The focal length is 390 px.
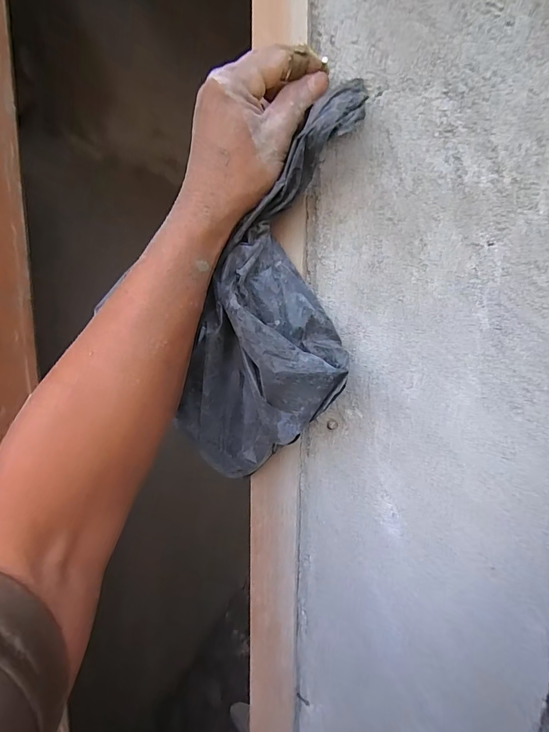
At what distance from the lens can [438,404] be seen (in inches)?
10.92

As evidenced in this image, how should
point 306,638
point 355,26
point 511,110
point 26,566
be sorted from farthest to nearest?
point 306,638
point 355,26
point 511,110
point 26,566

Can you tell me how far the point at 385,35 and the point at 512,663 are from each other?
0.445 m

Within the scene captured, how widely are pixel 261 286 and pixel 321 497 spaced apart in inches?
7.00

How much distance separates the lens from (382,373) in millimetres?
288

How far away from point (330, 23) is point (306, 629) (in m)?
0.476

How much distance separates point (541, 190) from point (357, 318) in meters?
0.135

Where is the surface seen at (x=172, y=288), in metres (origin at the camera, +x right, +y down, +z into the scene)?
(-0.060, -0.046, 0.229)

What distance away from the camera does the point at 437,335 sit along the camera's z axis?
10.68 inches

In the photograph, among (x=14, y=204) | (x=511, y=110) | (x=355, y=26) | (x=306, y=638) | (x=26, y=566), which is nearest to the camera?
(x=26, y=566)

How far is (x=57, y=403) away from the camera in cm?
19.2

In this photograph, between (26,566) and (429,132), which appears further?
(429,132)

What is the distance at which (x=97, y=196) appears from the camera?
104.6 cm

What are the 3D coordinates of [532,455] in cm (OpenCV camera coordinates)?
(17.3, 6.0, 26.0)

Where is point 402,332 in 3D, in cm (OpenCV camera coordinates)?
(9.2, -2.4, 27.9)

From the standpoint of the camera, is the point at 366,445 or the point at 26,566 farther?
the point at 366,445

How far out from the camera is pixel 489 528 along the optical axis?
0.278 meters

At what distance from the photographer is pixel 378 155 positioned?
26.7 centimetres

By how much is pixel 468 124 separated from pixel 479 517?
0.871 ft

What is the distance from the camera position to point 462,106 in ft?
0.806

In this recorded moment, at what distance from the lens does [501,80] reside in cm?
23.7

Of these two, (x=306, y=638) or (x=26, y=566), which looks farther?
(x=306, y=638)

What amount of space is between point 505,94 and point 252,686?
521 mm
